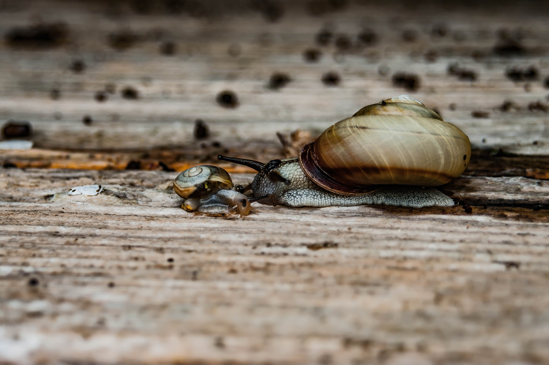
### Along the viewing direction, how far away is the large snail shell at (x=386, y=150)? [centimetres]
6.8 centimetres

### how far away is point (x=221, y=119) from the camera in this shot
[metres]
0.099 metres

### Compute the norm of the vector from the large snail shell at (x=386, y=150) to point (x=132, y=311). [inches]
1.4 inches

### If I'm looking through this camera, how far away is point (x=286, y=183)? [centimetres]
7.6 centimetres

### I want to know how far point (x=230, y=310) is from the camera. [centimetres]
5.5 centimetres

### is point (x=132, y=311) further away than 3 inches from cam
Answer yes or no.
no

